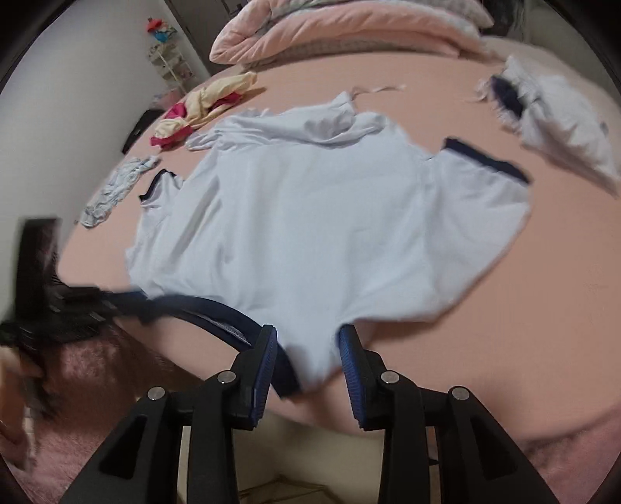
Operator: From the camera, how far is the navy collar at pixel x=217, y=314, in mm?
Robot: ~167 mm
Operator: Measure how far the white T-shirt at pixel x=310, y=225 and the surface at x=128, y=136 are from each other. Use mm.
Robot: ~2499 mm
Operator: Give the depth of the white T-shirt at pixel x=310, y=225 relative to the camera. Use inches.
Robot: ~7 in
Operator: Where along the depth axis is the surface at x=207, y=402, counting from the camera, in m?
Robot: ~0.06 m
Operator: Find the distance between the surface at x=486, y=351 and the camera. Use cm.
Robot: ~12 cm
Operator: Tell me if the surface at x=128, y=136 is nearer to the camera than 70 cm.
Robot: nope
